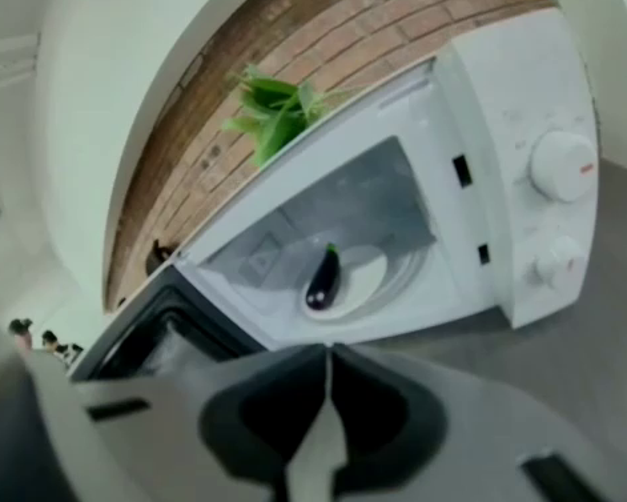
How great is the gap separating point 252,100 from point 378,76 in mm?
337

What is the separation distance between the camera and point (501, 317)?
16.4 cm

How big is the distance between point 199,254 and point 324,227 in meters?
0.29

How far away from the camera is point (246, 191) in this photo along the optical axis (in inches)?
6.43

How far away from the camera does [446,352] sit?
0.18 meters

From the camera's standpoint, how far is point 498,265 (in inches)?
5.16

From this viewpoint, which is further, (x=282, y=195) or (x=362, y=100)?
(x=282, y=195)

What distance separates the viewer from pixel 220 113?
481mm

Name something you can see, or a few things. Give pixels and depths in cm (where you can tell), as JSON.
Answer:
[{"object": "small dark purple eggplant", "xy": [322, 280], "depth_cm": 31.2}, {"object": "white microwave", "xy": [523, 217]}, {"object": "round turntable plate", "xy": [374, 284], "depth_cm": 27.7}]

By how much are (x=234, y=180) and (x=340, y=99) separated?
0.39 metres

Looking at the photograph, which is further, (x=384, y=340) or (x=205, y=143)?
(x=205, y=143)

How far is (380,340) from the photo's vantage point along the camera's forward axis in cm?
25.2

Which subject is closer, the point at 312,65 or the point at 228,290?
the point at 228,290

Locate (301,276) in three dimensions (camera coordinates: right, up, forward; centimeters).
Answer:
(-2.6, -5.4, 42.8)

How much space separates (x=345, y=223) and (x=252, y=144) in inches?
13.59

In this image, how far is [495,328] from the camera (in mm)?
161

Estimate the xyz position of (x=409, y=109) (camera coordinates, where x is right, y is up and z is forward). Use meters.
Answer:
(0.057, 0.086, 0.099)

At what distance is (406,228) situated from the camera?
329 millimetres
